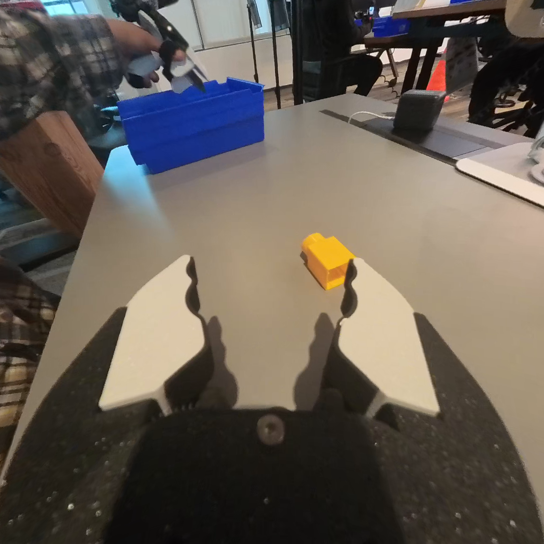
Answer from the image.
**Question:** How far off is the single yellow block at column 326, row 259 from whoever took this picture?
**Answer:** It's 21.5 cm away.

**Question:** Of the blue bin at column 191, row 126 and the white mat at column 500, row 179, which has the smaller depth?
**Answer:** The white mat is closer.

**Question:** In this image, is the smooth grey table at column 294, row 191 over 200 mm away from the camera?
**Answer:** yes

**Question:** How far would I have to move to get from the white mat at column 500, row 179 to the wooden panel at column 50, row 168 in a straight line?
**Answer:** That's roughly 98.3 cm.

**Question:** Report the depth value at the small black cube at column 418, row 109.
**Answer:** It's roughly 45.5 cm from the lens.

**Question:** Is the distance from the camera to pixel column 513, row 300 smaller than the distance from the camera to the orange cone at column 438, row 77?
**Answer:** yes

